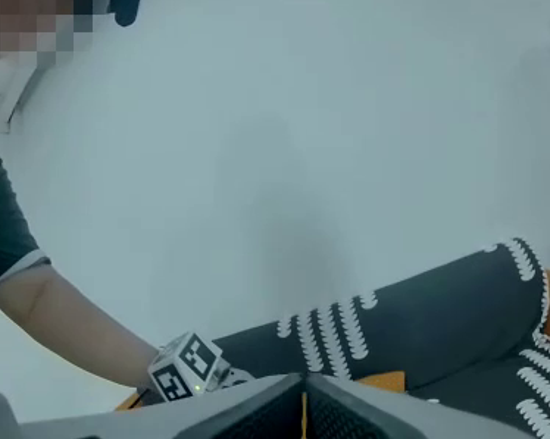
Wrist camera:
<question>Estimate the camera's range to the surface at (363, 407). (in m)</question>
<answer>0.056 m</answer>
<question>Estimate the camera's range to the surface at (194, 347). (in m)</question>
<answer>0.274 m</answer>
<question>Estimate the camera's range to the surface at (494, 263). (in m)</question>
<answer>0.427 m</answer>
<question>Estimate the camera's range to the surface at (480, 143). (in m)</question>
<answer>0.495 m</answer>
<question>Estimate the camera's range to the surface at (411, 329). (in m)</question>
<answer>0.463 m</answer>
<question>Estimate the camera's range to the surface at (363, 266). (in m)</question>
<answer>0.600 m</answer>
